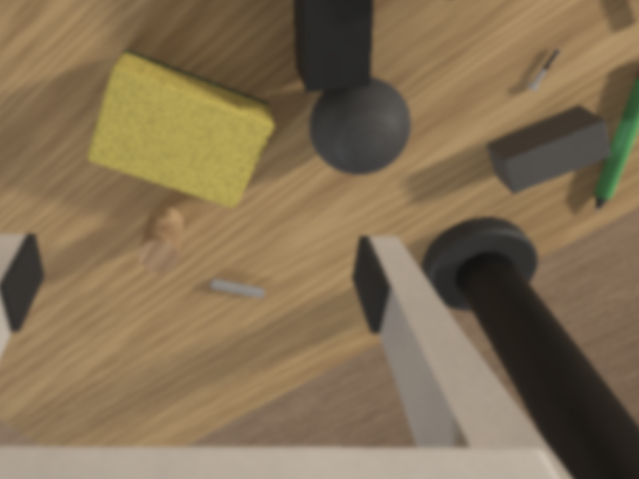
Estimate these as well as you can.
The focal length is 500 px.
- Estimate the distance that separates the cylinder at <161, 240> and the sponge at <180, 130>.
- roughly 8.8 cm
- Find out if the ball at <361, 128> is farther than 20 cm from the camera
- yes
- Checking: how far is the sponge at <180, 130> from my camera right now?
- roughly 31.7 cm
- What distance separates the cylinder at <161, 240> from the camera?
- roughly 35.9 cm
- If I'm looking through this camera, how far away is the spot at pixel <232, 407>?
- roughly 55.6 cm
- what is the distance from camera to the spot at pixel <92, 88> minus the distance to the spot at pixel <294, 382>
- roughly -21.8 cm
